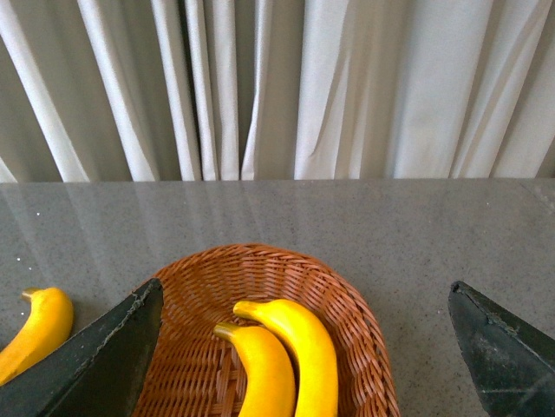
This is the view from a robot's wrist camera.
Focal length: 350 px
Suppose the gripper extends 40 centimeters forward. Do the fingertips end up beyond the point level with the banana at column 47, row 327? yes
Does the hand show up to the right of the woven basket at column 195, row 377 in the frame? yes
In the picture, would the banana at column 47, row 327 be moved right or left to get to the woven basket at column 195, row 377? right
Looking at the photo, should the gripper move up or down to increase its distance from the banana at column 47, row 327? up
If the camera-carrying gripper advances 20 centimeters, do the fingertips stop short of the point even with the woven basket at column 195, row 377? no
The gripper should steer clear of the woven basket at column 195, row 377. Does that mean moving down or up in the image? up
